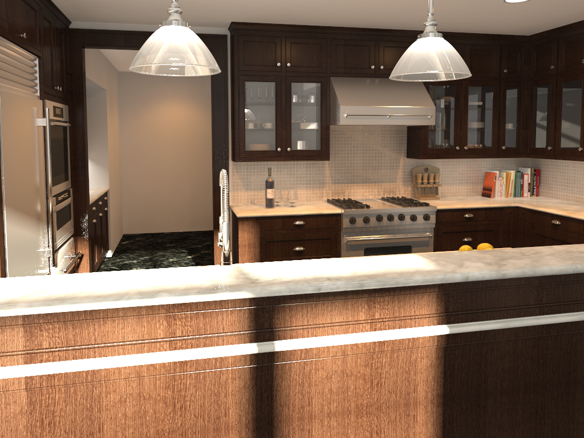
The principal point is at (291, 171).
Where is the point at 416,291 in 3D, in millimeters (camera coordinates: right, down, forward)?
(431, 418, 1748)

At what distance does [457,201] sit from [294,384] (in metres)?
3.80

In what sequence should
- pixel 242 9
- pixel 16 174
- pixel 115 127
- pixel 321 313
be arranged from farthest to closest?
1. pixel 115 127
2. pixel 242 9
3. pixel 16 174
4. pixel 321 313

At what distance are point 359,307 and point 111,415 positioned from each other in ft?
2.80

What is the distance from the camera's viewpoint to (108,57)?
6.54 metres

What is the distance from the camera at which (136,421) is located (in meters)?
1.57

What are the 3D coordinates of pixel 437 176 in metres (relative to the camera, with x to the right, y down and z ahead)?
(1.51, 0.05, 5.24)

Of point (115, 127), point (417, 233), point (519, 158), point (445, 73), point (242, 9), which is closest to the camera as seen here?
point (445, 73)

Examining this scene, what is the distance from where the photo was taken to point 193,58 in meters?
1.67

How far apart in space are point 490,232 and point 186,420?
13.1 feet

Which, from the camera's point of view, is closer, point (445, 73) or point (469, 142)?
point (445, 73)

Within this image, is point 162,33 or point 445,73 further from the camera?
point 445,73

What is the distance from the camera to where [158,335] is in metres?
1.57

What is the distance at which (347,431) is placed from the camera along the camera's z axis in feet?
5.70

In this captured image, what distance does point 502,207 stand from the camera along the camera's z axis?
4897 millimetres

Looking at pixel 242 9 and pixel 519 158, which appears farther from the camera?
pixel 519 158

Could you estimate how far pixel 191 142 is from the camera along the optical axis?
8248 millimetres

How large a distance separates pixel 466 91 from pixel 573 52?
0.98m

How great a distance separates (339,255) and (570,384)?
2699 millimetres

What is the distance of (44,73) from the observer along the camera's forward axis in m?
3.58

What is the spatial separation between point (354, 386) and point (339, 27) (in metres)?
3.63

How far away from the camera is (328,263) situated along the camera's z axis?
1910mm

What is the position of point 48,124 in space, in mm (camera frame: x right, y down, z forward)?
(-1692, -325, 3493)
